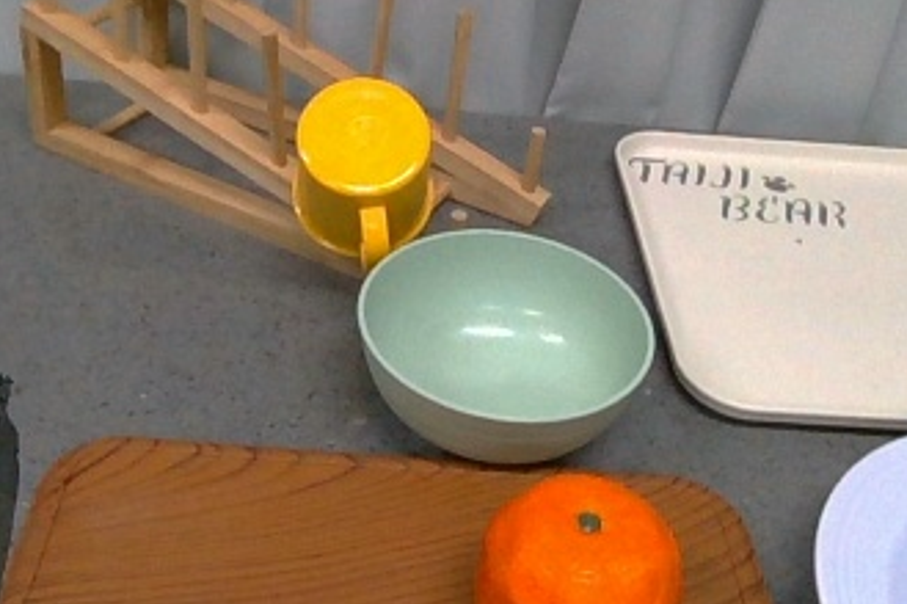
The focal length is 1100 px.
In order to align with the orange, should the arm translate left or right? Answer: right
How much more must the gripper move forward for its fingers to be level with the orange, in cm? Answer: 17.8 centimetres
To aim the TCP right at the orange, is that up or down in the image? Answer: down
